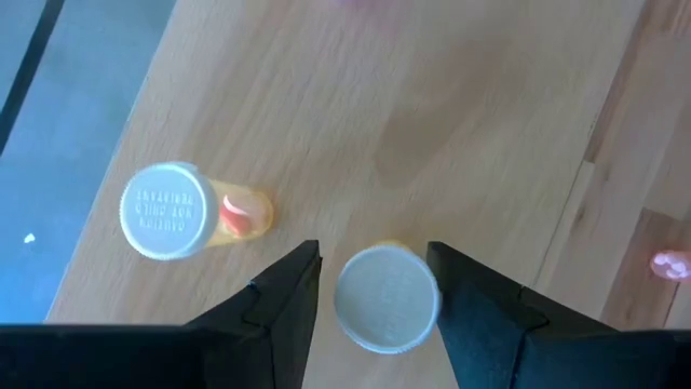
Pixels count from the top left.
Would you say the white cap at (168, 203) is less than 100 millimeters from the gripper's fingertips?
yes
